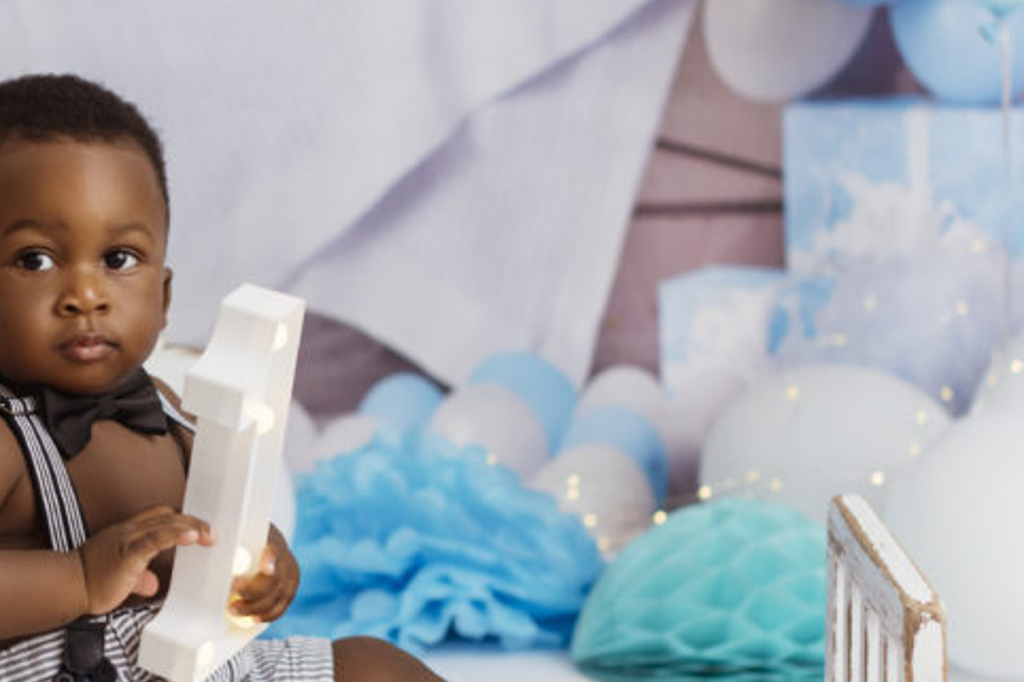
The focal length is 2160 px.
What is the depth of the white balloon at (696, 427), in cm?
285.7
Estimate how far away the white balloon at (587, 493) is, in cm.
276.8
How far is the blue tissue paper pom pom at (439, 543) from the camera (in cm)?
253.5
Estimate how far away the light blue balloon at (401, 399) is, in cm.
286.7
